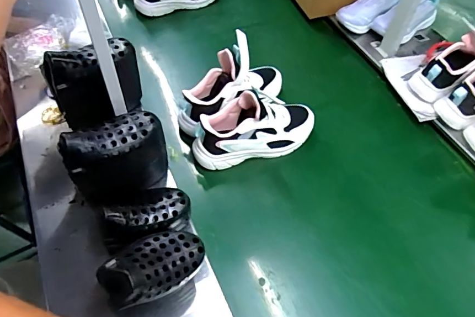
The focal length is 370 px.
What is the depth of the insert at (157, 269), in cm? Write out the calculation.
Opposite edges: (105, 290), (203, 244)
Actual span across the line of sight ≈ 14.1 cm
Span in the image = √((203 − 105)² + (290 − 244)²) = 108 px
Depth = focal length × actual span ÷ span in the image = 370 × 14.1 ÷ 108 = 48.3 cm
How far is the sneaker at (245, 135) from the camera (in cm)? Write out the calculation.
Opposite edges: (192, 144), (314, 116)
Actual span across the line of sight ≈ 24.8 cm
Span in the image = √((314 − 192)² + (144 − 116)²) = 125 px
Depth = focal length × actual span ÷ span in the image = 370 × 24.8 ÷ 125 = 73.4 cm
